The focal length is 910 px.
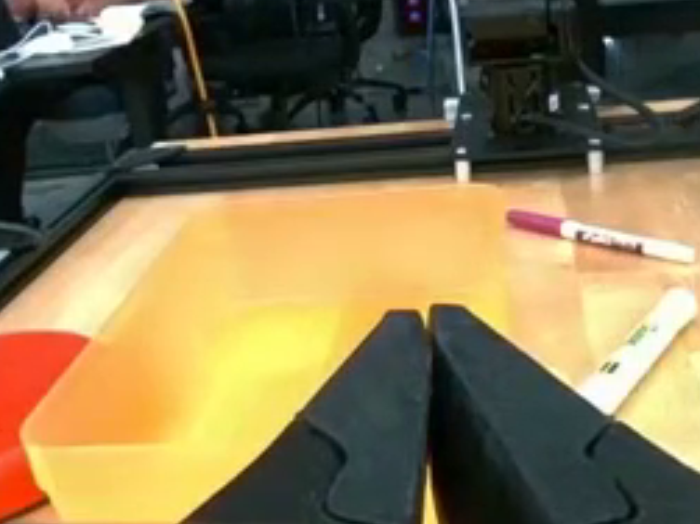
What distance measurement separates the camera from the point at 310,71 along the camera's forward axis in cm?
287.5

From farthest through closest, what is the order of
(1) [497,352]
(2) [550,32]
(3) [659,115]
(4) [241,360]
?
(3) [659,115], (2) [550,32], (4) [241,360], (1) [497,352]

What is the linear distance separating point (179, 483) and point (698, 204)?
441 millimetres

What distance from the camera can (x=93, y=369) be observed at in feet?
1.353

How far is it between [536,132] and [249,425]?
41.4cm

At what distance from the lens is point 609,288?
0.535 meters

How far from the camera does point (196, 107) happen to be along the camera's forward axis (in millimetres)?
2565

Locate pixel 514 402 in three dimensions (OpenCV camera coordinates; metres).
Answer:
(0.014, 0.012, 0.079)

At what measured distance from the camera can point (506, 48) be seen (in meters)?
0.722

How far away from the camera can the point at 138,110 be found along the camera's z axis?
215.8cm

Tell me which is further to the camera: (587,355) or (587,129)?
(587,129)

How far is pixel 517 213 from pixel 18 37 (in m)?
1.929

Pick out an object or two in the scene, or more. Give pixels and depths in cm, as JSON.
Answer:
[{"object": "markers", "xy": [640, 347], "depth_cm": 44.2}]

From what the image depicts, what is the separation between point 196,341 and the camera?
52.2 centimetres

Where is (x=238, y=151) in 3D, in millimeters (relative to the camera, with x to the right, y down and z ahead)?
(-108, -107, 866)

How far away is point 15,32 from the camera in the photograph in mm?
2222

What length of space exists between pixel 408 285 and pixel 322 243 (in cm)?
5.9

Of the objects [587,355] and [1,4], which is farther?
[1,4]
